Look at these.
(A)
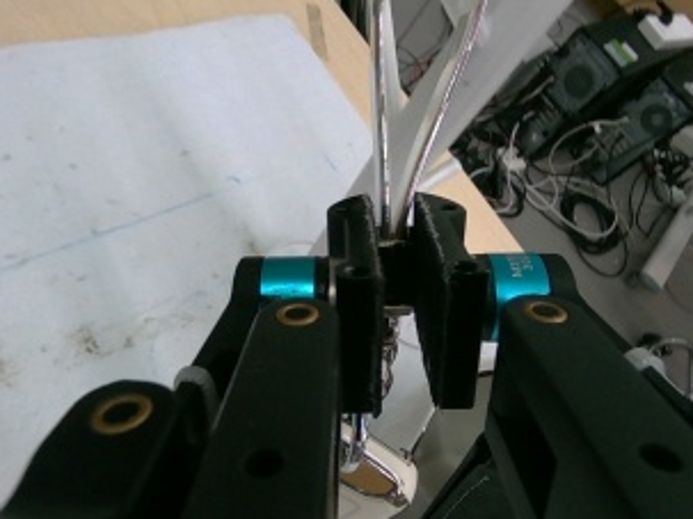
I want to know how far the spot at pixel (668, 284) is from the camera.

1.43 m

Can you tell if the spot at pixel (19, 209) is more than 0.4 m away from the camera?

No

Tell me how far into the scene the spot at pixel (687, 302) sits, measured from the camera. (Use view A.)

1.42 m

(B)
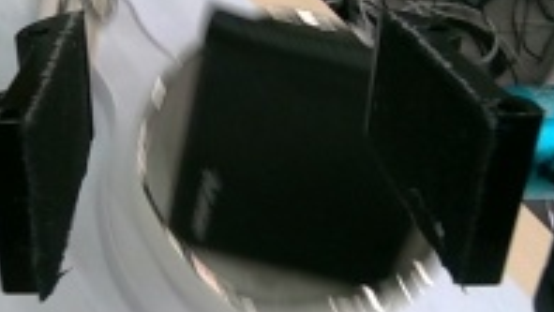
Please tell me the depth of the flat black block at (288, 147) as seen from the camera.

0.24 m

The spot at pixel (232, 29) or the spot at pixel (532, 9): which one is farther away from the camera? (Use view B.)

The spot at pixel (532, 9)

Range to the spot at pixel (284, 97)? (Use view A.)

0.35 m

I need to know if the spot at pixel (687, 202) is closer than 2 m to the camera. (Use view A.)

Yes

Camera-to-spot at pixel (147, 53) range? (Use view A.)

0.33 m

